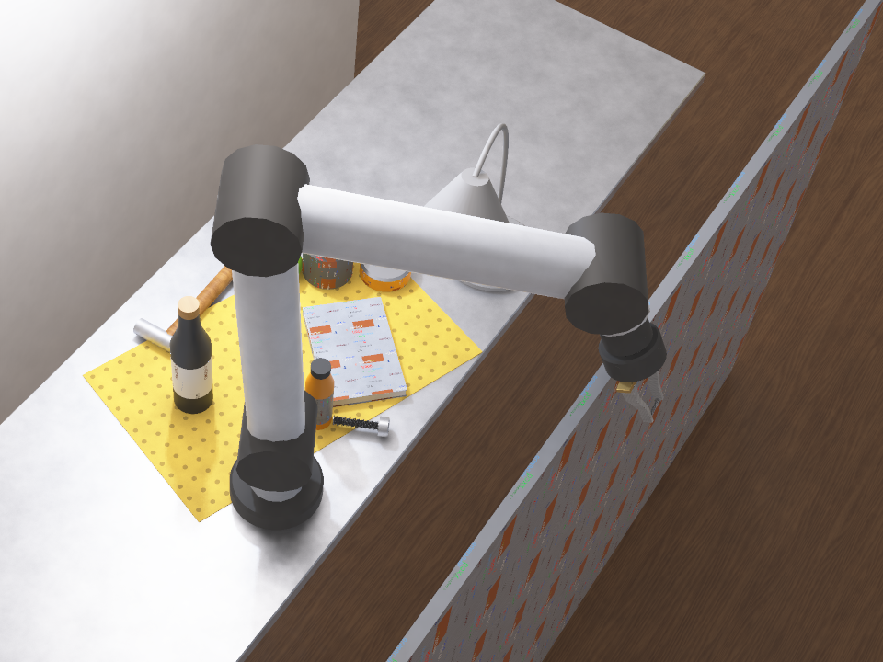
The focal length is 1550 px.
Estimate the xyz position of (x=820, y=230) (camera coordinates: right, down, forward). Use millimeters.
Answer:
(924, -245, 3775)

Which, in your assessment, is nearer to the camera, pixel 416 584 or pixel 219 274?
pixel 219 274

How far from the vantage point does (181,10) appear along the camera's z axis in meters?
2.72

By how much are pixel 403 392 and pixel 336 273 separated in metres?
0.23

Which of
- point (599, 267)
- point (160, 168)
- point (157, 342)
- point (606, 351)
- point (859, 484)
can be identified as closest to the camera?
point (599, 267)

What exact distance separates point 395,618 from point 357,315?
80.9 cm

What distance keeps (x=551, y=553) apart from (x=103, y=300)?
3.609 ft

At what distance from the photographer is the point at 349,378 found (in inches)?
94.45

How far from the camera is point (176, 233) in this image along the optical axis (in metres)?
3.12

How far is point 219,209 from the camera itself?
69.29 inches

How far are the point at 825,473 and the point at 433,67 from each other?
1.25m

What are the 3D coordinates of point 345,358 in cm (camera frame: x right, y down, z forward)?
(-15.0, 4.2, 242.2)

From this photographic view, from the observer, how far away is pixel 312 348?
2.43 meters

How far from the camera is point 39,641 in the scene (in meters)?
2.11

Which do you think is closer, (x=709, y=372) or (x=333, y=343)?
(x=333, y=343)

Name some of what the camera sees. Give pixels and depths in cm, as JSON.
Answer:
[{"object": "bolt", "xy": [365, 424], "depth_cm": 234.8}]

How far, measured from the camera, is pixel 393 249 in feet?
5.96

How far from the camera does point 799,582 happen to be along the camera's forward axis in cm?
316.7
